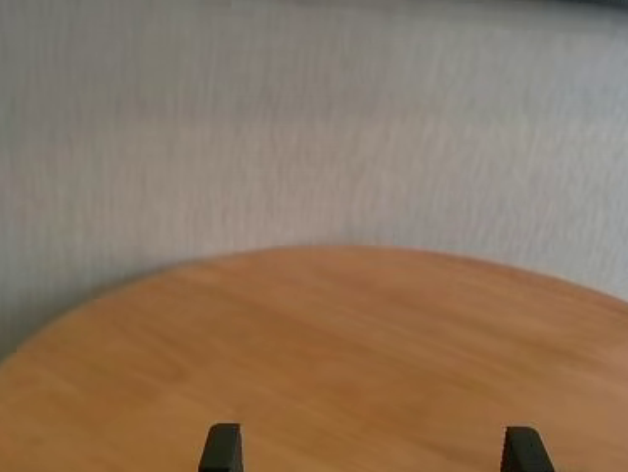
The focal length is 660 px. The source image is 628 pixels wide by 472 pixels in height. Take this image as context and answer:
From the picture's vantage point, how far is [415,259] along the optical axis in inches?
22.73

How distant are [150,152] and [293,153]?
133 mm

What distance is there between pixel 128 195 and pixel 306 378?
0.693 feet

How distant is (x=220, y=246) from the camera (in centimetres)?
58.3

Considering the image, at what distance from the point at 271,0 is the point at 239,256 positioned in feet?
0.67

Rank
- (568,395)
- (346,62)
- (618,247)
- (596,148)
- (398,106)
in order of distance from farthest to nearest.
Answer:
(618,247)
(596,148)
(398,106)
(346,62)
(568,395)

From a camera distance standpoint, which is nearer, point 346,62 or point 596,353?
point 596,353

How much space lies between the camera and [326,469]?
0.34 m

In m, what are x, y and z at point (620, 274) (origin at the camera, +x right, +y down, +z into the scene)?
(0.509, 0.064, 1.075)

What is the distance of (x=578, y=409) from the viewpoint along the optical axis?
403 millimetres

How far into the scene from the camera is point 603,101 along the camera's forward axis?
0.84m

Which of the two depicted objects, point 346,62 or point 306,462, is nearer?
point 306,462

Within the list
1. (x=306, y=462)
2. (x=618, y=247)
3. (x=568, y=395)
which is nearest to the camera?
(x=306, y=462)

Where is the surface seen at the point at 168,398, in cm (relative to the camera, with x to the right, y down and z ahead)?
(-8.4, 9.5, 37.9)

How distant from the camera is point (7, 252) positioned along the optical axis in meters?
0.48

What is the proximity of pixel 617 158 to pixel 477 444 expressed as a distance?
0.69 m

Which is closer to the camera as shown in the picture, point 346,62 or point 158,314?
point 158,314

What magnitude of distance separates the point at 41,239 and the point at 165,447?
0.714 feet

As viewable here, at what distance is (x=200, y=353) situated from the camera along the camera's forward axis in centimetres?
42.2

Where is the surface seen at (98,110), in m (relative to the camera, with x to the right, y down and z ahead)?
(-0.152, -0.088, 0.475)

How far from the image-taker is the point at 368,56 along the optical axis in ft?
1.96

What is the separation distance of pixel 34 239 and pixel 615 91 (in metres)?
0.72

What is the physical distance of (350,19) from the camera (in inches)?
22.37
